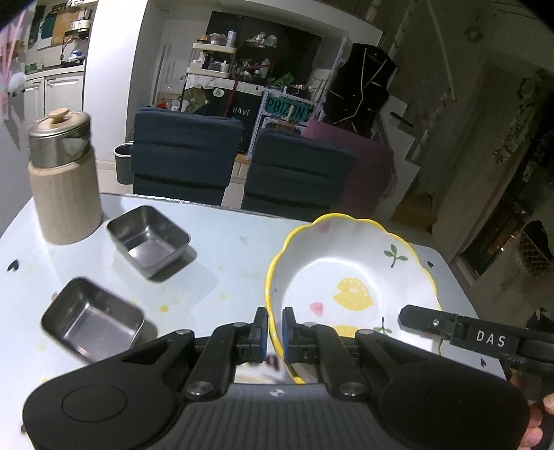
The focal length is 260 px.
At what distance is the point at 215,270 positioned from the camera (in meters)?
0.436

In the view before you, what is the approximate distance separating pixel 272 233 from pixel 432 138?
245.6 centimetres

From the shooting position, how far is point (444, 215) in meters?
2.478

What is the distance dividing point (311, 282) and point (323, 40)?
2.269m

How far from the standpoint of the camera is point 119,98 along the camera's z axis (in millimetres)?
1382

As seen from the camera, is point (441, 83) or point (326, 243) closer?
point (326, 243)

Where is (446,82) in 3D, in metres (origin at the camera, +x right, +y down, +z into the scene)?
(1.442, -1.444, 1.467)

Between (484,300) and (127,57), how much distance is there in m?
3.545

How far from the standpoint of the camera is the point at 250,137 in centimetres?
183.9

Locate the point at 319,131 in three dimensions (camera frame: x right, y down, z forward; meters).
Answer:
(0.308, -0.852, 1.640)

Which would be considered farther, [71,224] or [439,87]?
[439,87]

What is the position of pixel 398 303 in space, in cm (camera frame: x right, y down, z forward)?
(10.3, 4.2, 19.8)

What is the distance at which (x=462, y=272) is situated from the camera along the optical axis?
219.5cm

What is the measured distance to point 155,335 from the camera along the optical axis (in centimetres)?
31.9

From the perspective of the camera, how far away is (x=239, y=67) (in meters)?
1.512

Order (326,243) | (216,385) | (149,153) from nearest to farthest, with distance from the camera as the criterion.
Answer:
(216,385) → (326,243) → (149,153)

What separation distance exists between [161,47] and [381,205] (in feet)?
8.189

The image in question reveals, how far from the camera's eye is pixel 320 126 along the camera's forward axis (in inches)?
63.96

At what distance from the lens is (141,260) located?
396 millimetres

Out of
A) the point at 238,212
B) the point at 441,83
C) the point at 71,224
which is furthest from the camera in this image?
the point at 441,83

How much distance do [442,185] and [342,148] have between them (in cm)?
237.6

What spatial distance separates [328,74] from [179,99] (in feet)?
3.895
